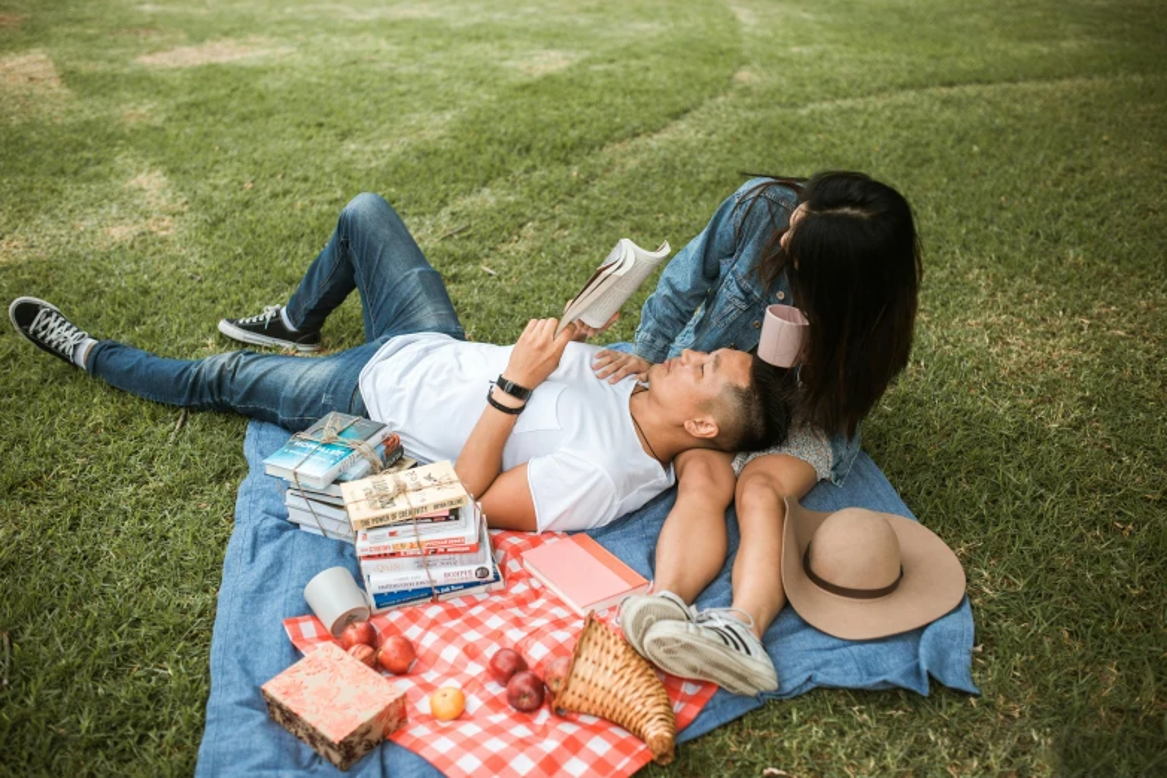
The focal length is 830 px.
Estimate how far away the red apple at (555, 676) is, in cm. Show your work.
Endpoints: (563, 655), (552, 697)
Actual span: about 13.7 cm
Span in pixels = sqrt((563 - 552)^2 + (697 - 655)^2) = 43 px
Depth = focal length * actual span / span in pixels = 830 * 13.7 / 43 = 264.4 cm
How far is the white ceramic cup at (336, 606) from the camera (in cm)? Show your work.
Endpoints: (326, 569), (362, 621)
Actual span: about 21.9 cm
Span in pixels = sqrt((362 - 326)^2 + (621 - 569)^2) = 63 px
Depth = focal length * actual span / span in pixels = 830 * 21.9 / 63 = 288.5 cm
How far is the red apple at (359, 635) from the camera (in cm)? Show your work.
Endpoints: (337, 639), (377, 639)
Actual span: about 13.0 cm
Span in pixels = 377 - 337 = 40 px
Depth = focal length * actual span / span in pixels = 830 * 13.0 / 40 = 269.8 cm
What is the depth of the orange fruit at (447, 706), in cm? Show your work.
Endpoints: (429, 702), (466, 702)
Actual span: about 11.3 cm
Span in pixels = 466 - 429 = 37 px
Depth = focal length * actual span / span in pixels = 830 * 11.3 / 37 = 253.5 cm
